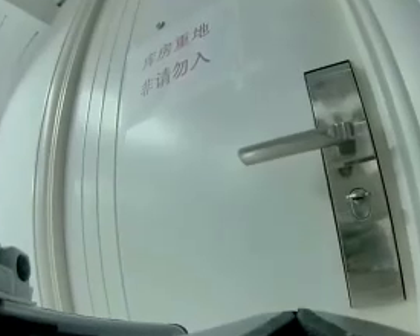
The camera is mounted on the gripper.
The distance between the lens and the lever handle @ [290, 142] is 0.235 meters.
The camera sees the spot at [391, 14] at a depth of 0.212 meters.
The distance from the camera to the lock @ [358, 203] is 0.222 meters.
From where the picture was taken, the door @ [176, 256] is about 0.376 meters away.
